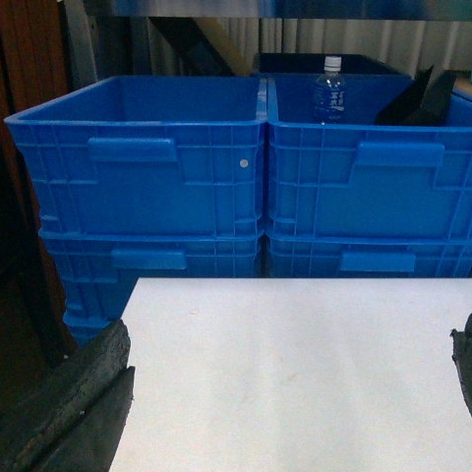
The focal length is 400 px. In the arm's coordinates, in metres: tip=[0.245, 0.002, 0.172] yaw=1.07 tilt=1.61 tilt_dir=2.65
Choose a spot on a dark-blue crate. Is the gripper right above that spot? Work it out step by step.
Dark-blue crate: pixel (138, 154)
Spot straight below the gripper: below the picture
Error right in the picture ≈ -0.153 m
Error up in the picture ≈ 0.382 m
Picture right, in the arm's axes = (cos(yaw), sin(yaw)) = (cos(1.07), sin(1.07)) = (0.480, 0.877)
Picture up, in the arm's axes = (-sin(yaw), cos(yaw)) = (-0.877, 0.480)
Move = error right · picture right + error up · picture up = -0.153 · (0.480, 0.877) + 0.382 · (-0.877, 0.480) = (-0.408, 0.049) m
Target = tip + move = (0.245, 0.002) + (-0.408, 0.049) = (-0.163, 0.051) m
Distance to move = √((-0.408)² + 0.049²) = 0.411 m
Lined up (within 0.02 m)? 0.411 ≥ 0.02, so no
